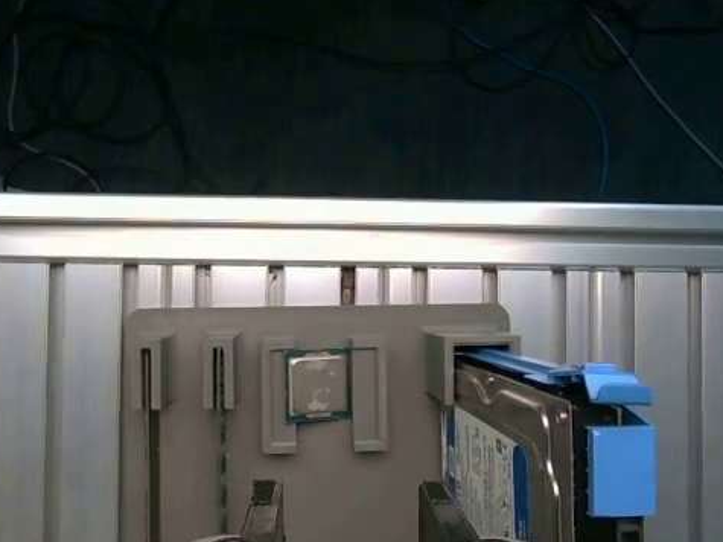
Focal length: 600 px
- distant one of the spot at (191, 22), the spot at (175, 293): The spot at (191, 22)
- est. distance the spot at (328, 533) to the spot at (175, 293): 154 millimeters
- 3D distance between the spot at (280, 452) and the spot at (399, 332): 89 millimeters
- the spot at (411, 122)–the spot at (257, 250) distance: 916 millimeters
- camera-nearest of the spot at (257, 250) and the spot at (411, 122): The spot at (257, 250)
